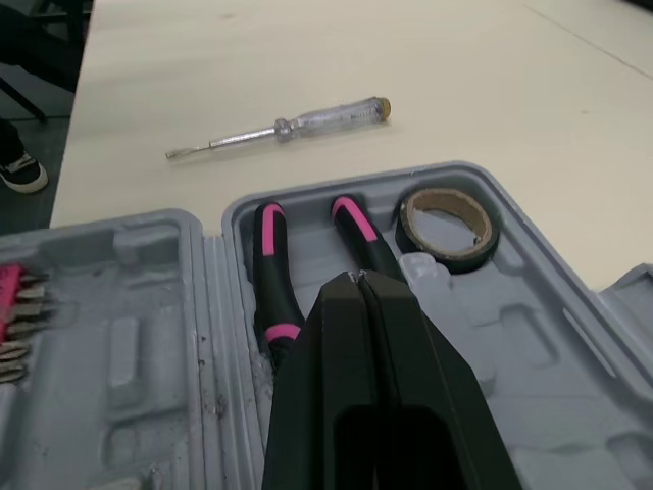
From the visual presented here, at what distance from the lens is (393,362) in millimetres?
63

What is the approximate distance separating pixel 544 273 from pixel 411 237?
0.165ft

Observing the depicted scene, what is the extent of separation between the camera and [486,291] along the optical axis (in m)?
0.15

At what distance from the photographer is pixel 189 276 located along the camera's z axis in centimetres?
13.9

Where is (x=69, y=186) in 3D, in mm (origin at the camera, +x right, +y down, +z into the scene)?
(-136, -32, 207)

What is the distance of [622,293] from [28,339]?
0.20 metres

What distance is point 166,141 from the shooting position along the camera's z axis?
23.3cm

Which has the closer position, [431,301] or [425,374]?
[425,374]

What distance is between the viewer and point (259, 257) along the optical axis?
14.5 centimetres

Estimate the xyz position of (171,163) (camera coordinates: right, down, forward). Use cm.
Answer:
(-8.7, -4.6, 21.9)

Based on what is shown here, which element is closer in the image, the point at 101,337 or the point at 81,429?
the point at 81,429

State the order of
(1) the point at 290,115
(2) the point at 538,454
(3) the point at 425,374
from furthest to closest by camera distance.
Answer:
(1) the point at 290,115 > (2) the point at 538,454 > (3) the point at 425,374

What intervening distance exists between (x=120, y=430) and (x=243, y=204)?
3.52 inches

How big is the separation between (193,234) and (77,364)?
2.33 inches

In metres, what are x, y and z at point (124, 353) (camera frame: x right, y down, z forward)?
(-0.067, 0.035, 0.130)

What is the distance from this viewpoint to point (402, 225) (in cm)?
16.6

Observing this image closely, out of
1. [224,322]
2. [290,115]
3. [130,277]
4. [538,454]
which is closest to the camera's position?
[538,454]

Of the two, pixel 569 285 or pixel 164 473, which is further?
pixel 569 285

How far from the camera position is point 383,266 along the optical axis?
144mm

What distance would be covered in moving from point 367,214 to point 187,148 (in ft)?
0.40

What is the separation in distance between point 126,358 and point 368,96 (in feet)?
0.72

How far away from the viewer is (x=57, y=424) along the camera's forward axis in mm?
122

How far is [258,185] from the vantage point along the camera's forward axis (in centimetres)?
20.8
